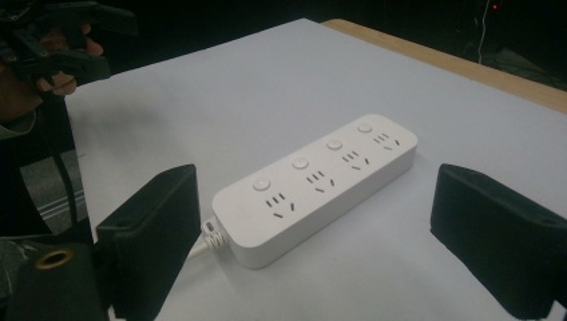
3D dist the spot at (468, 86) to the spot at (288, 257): 0.358m
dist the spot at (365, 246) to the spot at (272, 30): 0.533m
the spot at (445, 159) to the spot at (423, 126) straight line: 0.059m
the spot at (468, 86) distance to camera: 0.403m
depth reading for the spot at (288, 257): 0.233m
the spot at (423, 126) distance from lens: 0.345m
